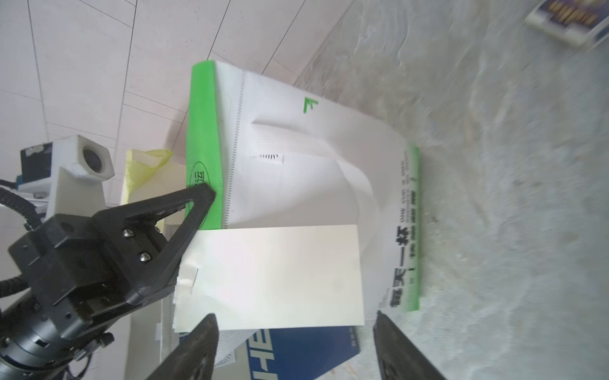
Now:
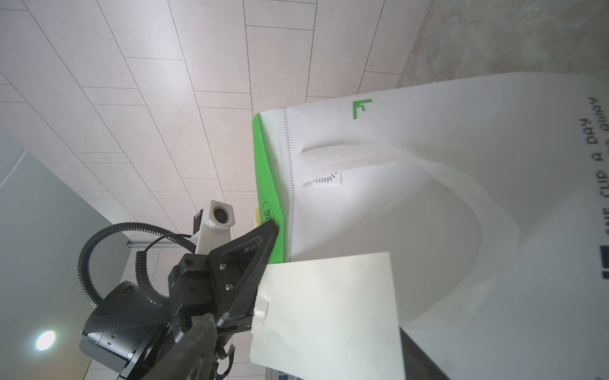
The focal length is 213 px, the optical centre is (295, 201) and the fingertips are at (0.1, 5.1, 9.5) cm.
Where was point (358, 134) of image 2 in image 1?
[306, 126]
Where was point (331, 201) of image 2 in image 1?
[270, 177]
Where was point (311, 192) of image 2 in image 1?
[253, 164]
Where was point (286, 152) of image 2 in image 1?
[235, 116]
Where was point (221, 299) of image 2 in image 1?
[134, 272]
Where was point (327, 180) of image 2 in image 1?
[271, 157]
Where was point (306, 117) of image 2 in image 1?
[264, 92]
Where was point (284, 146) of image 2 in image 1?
[235, 110]
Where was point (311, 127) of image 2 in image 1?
[267, 102]
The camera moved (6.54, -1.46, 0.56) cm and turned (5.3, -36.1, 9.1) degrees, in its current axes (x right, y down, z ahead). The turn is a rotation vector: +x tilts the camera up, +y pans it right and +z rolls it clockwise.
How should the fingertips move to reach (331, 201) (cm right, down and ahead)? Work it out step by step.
Match in image 1: (270, 177)
Lens distortion: small
Corrected for the turn = (270, 177) rotated by (-5.3, 36.1, -9.1) degrees = (412, 188)
Parallax in x = 412 - 331 = 81 px
Pixels from centre = 412 - 295 = 117 px
Depth = (focal length × move right - pixels from centre × move ahead) / parallax = (213 × 6.54 - 117 × 0.56) / 81 = (1393.02 - 65.52) / 81 = 1327.5 / 81 = 16.4 cm
Right of the camera = (x - centre x) × depth / focal length = (331 - 295) × 16.4 / 213 = 2.8 cm
Down from the camera = (y - centre y) × depth / focal length = (201 - 201) × 16.4 / 213 = 0.0 cm
From the fingertips = (right, down, depth) - fingertips = (2.8, 0.0, 16.4) - (0.1, 5.1, 9.5) = (2.7, -5.1, 6.9) cm
Between the fingers? no
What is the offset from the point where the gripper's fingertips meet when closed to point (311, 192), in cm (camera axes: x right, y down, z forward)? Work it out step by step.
Match in image 1: (253, 164)
Lens distortion: small
Corrected for the turn = (253, 164) rotated by (-5.3, 36.1, -9.1) degrees = (389, 179)
Parallax in x = 389 - 311 = 78 px
Pixels from centre = 389 - 295 = 94 px
Depth = (focal length × move right - pixels from centre × move ahead) / parallax = (213 × 6.54 - 94 × 0.56) / 78 = (1393.02 - 52.64) / 78 = 1340.38 / 78 = 17.2 cm
Right of the camera = (x - centre x) × depth / focal length = (311 - 295) × 17.2 / 213 = 1.3 cm
Down from the camera = (y - centre y) × depth / focal length = (192 - 201) × 17.2 / 213 = -0.7 cm
From the fingertips = (right, down, depth) - fingertips = (1.3, -0.7, 17.2) - (0.1, 5.1, 9.5) = (1.2, -5.8, 7.7) cm
Between the fingers? no
